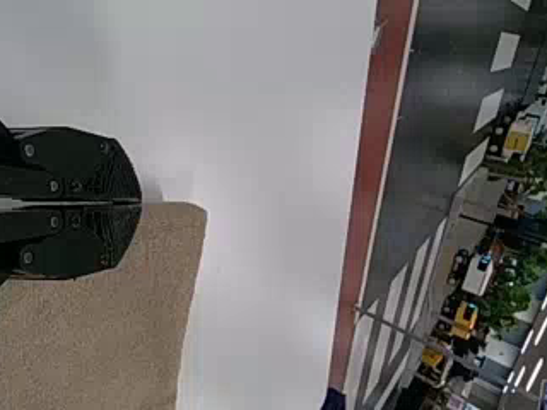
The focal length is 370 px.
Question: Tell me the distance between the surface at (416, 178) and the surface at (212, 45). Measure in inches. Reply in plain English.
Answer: Between the surface at (416, 178) and the surface at (212, 45), the distance is 155.0 in.

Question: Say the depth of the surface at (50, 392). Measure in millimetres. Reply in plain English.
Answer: The surface at (50, 392) is at a depth of 250 mm.

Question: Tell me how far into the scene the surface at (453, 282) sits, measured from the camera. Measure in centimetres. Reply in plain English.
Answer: In camera coordinates, the surface at (453, 282) has a depth of 771.4 cm.

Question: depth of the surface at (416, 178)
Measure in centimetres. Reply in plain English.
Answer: Along the camera's viewing axis, the surface at (416, 178) is 391.7 cm out.

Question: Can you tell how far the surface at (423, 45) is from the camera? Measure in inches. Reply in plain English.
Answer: Seen from the camera, the surface at (423, 45) lies at a depth of 117.9 in.

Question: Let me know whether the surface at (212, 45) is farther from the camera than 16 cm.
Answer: yes

